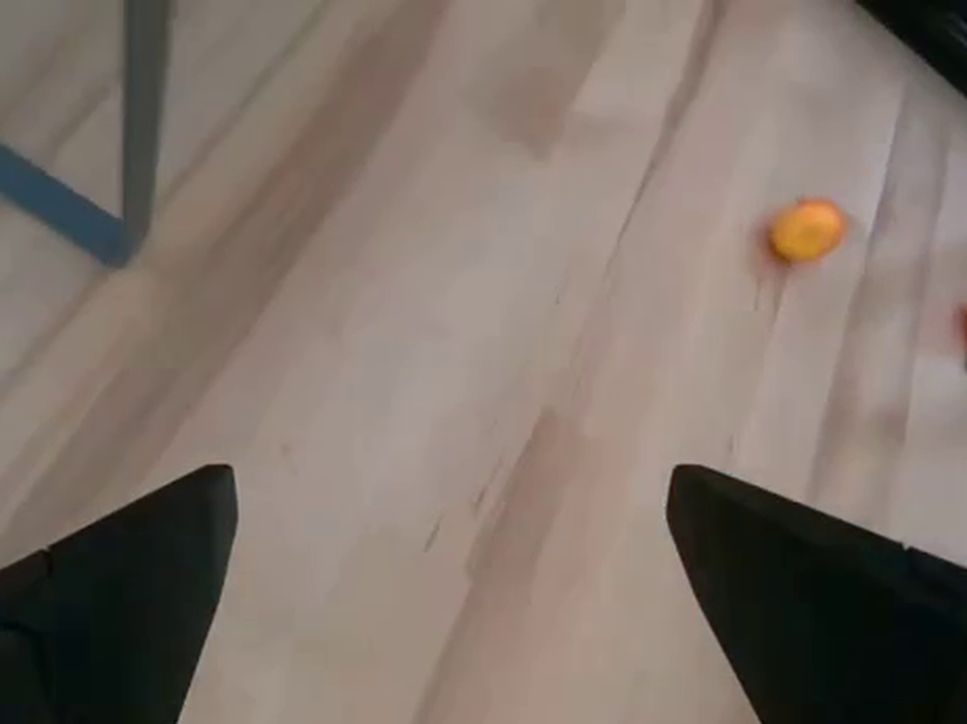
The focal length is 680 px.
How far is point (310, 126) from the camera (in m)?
0.265
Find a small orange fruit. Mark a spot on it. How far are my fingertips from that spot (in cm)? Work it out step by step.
Where the fingertips would meet: at (460, 501), depth ≈ 11.0 cm
Small orange fruit: at (806, 231), depth ≈ 32.3 cm
Ahead = object depth - fingertip depth = 32.3 - 11.0 = 21.3 cm
Right of the fingertips ≈ 18.7 cm
Down from the fingertips ≈ -9.2 cm
Straight-line distance = sqrt(ahead^2 + right^2 + down^2) = sqrt(21.3^2 + 18.7^2 + (-9.2)^2) = 29.8 cm
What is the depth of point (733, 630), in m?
0.091
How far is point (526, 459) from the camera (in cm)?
26.0
